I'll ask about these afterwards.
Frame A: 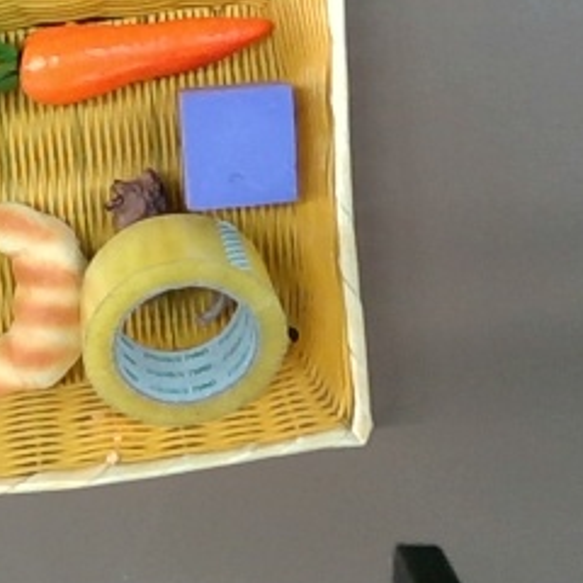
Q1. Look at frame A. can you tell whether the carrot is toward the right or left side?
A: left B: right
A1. A

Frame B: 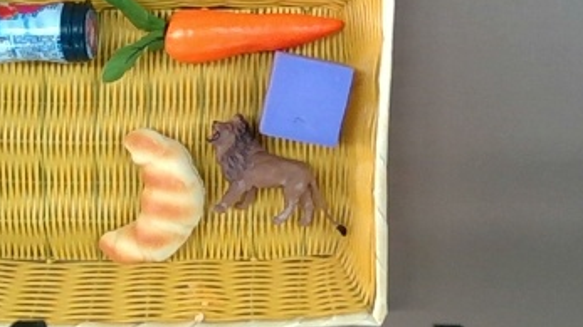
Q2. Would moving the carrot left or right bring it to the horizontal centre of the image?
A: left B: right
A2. B

